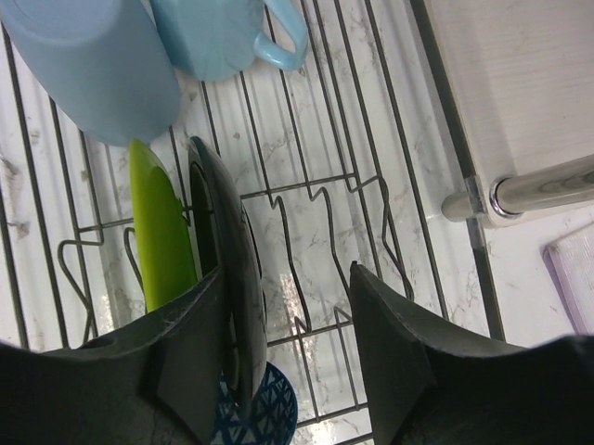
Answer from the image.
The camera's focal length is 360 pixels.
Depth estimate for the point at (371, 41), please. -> Approx. 321 millimetres.
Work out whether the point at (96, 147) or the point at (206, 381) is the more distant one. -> The point at (96, 147).
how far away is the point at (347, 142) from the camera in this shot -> Approx. 307 millimetres.
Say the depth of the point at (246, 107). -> Approx. 297 millimetres.
